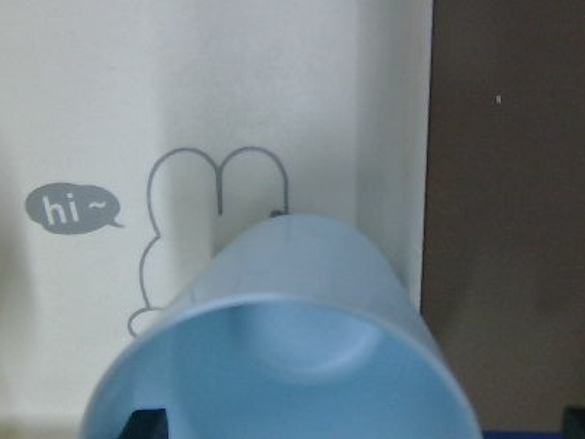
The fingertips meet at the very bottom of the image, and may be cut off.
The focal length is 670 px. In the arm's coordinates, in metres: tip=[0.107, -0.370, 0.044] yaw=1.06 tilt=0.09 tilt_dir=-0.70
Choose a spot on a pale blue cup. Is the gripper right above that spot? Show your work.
Pale blue cup: pixel (288, 399)
Going straight down, the gripper lands at: (364, 343)
Error right in the image: about -0.023 m
Error up in the image: about -0.013 m
Image right, in the arm's axes = (cos(yaw), sin(yaw)) = (cos(1.06), sin(1.06)) = (0.489, 0.872)
Image up, in the arm's axes = (-sin(yaw), cos(yaw)) = (-0.872, 0.489)
Move = error right * image right + error up * image up = -0.023 * (0.489, 0.872) + (-0.013) * (-0.872, 0.489) = (0.000, -0.026) m
Target = tip + move = (0.107, -0.370) + (0.000, -0.026) = (0.107, -0.396) m
Length of the move = sqrt(0.000^2 + (-0.026)^2) = 0.026 m
Lined up (within 0.02 m)? 0.026 >= 0.02, so no
